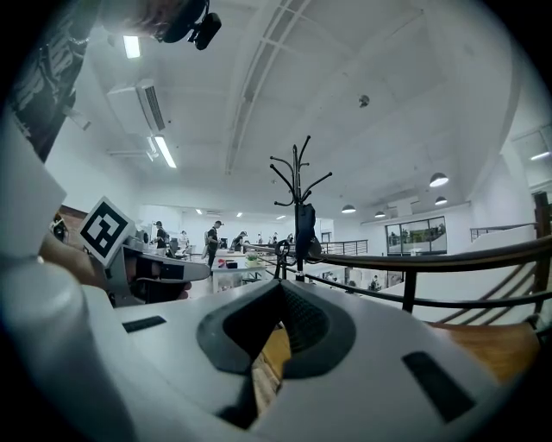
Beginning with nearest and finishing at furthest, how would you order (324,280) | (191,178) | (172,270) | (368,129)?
1. (172,270)
2. (324,280)
3. (368,129)
4. (191,178)

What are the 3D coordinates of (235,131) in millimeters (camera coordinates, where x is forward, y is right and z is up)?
(2415, -977, 1797)

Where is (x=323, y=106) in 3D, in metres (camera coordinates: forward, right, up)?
(2.056, 0.853, 2.158)

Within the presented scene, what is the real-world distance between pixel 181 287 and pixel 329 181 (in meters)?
5.532

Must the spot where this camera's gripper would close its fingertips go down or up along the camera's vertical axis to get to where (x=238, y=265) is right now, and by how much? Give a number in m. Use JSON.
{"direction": "down", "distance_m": 0.675}

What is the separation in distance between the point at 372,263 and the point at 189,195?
4802 millimetres

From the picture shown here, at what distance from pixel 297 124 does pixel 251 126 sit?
105.8 centimetres

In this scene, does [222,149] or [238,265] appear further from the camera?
[222,149]

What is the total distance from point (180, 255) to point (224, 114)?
5.333 m

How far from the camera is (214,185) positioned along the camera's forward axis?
4064 mm

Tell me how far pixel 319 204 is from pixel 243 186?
3166 mm

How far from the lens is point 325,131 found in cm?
271.3

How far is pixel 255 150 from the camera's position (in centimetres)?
343.2

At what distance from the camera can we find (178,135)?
2.264 metres

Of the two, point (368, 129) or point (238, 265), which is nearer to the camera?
point (238, 265)

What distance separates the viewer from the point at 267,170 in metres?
4.501

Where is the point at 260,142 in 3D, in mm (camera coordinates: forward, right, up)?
(3111, -540, 1925)

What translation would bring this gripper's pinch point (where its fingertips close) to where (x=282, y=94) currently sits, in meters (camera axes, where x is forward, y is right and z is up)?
(1.747, 0.038, 2.254)

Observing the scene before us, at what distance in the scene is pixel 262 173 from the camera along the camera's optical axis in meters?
4.722

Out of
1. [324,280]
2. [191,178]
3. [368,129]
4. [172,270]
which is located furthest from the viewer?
[191,178]

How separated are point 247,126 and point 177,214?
4441 mm

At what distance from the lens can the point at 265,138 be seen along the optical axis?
3.009 meters

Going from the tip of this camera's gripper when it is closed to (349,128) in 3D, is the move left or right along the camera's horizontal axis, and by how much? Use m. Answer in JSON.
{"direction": "right", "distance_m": 1.637}

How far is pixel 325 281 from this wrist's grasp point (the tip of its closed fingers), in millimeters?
1112

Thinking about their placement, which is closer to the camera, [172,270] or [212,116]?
[172,270]

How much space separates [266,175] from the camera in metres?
4.776

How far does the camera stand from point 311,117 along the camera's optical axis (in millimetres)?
2369
